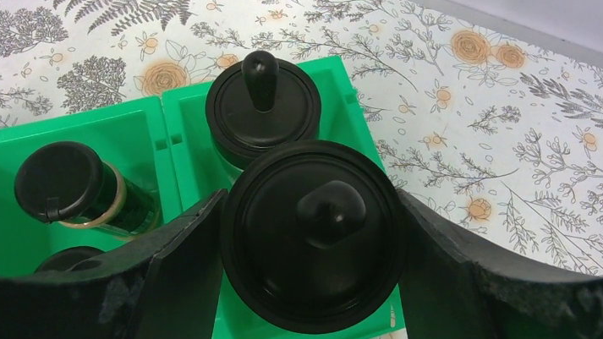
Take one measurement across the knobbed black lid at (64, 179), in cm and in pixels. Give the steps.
True size ≈ 4.0 cm
Opposite edges: (62, 142), (68, 220)
Size in the image = sqrt((68 - 62)^2 + (220 - 142)^2) = 78 px
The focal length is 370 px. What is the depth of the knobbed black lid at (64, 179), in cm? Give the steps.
Depth = focal length * true size / size in the image = 370 * 4.0 / 78 = 19.0 cm
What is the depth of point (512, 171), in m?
0.314
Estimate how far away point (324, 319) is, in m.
0.113
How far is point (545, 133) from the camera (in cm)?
33.0
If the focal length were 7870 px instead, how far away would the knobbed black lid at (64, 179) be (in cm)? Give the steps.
Depth = focal length * true size / size in the image = 7870 * 4.0 / 78 = 403.6 cm
